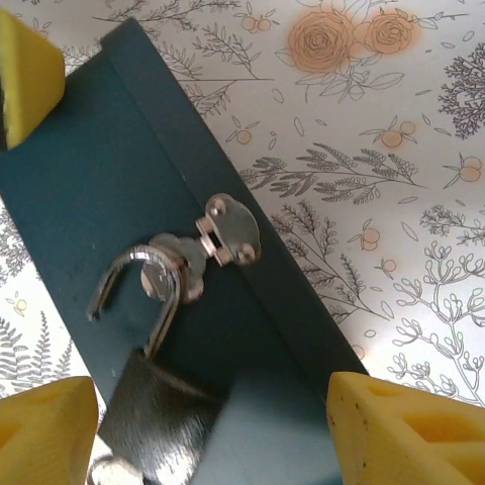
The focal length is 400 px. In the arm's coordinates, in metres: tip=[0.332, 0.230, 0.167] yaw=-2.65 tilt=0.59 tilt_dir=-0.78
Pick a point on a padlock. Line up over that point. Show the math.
Padlock: at (158, 409)
Going straight down, the gripper lands at: (227, 371)
Error right in the picture ≈ -0.020 m
Error up in the picture ≈ -0.010 m
Picture right, in the arm's axes = (cos(yaw), sin(yaw)) = (cos(-2.65), sin(-2.65)) = (-0.882, -0.472)
Picture up, in the arm's axes = (-sin(yaw), cos(yaw)) = (0.472, -0.882)
Move = error right × picture right + error up × picture up = -0.020 × (-0.882, -0.472) + (-0.010) × (0.472, -0.882) = (0.013, 0.018) m
Goal = tip + move = (0.332, 0.230) + (0.013, 0.018) = (0.345, 0.248) m
Distance to move = √(0.013² + 0.018²) = 0.022 m
Lined up before the move (within 0.02 m)? 0.022 ≥ 0.02, so no
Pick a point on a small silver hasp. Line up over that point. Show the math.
Small silver hasp: at (228, 230)
Going straight down, the gripper lands at: (227, 371)
Error right in the picture ≈ 0.002 m
Error up in the picture ≈ 0.041 m
Picture right, in the arm's axes = (cos(yaw), sin(yaw)) = (cos(-2.65), sin(-2.65)) = (-0.882, -0.472)
Picture up, in the arm's axes = (-sin(yaw), cos(yaw)) = (0.472, -0.882)
Move = error right × picture right + error up × picture up = 0.002 × (-0.882, -0.472) + 0.041 × (0.472, -0.882) = (0.018, -0.037) m
Goal = tip + move = (0.332, 0.230) + (0.018, -0.037) = (0.350, 0.193) m
Distance to move = √(0.018² + (-0.037)²) = 0.041 m
Lined up before the move (within 0.02 m)? 0.041 ≥ 0.02, so no
